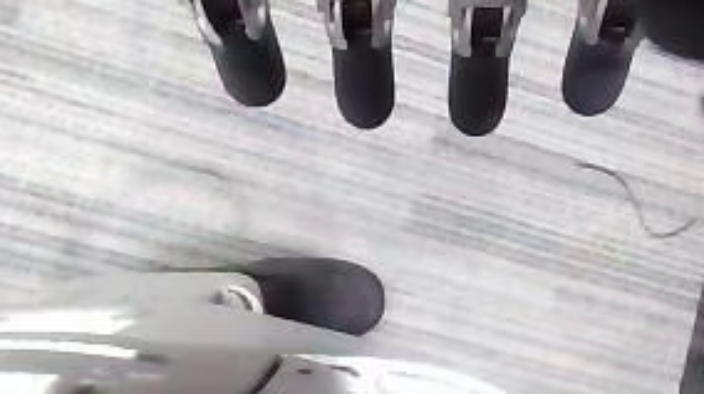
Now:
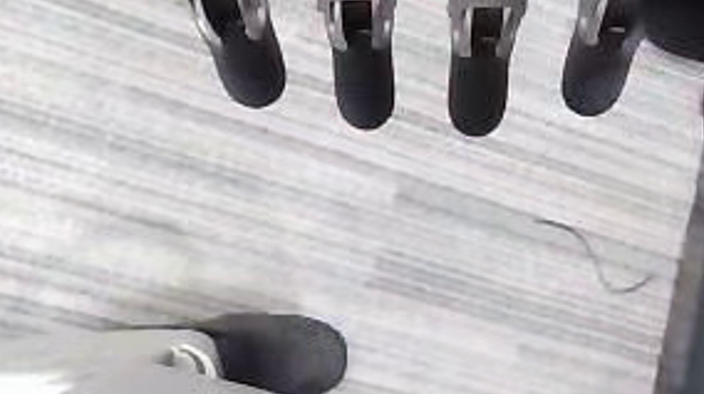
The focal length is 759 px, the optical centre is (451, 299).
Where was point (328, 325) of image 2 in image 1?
[366, 269]
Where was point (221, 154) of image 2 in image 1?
hidden
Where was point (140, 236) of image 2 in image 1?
[183, 181]
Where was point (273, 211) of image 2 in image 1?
[313, 156]
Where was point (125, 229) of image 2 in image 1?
[169, 173]
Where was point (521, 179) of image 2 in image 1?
[561, 121]
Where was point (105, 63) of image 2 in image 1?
[146, 7]
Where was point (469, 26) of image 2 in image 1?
on the gripper
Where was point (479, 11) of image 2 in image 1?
on the gripper
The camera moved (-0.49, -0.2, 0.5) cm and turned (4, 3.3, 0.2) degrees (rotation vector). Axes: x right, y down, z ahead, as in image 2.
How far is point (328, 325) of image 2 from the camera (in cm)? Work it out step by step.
Same point in image 1: (366, 269)
Lens distortion: small
Without the rotation = (366, 269) rotated by (-4, -3.3, -0.2) degrees = (321, 322)
Parallax in x = 321 - 328 = -7 px, too small to triangulate
Depth by eye ≈ 58.2 cm
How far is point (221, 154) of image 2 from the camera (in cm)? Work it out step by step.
Same point in image 1: hidden, so can't triangulate
Depth by eye ≈ 58.1 cm
